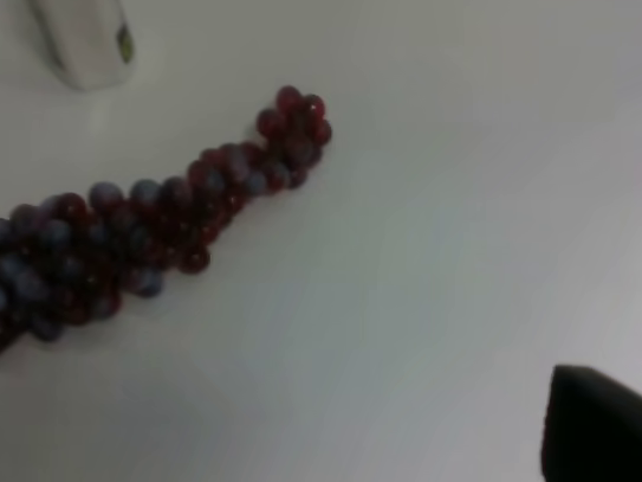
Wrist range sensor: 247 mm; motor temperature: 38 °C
Input: Camera distance of pixel (261,171)?
Output: 17.7 inches
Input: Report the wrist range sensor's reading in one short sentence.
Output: The wrist range sensor reads 247 mm.
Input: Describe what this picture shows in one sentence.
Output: A long bunch of dark red grapes lies on a pale surface, with part of a white object at the top left and a black shape at the lower right edge.
Input: Looking at this photo, what's the depth of pixel (439,274)?
Output: 17.6 inches
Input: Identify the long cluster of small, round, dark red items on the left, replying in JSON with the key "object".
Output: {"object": "grapes"}
Input: distance between the grapes located at (112,243) and pixel (439,274)?
Output: 7.6 inches
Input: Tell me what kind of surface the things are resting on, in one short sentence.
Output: They are resting on a plain, pale, smooth surface.
Input: So how far away from us is the grapes located at (112,243) in this picture?
Output: 15.9 inches
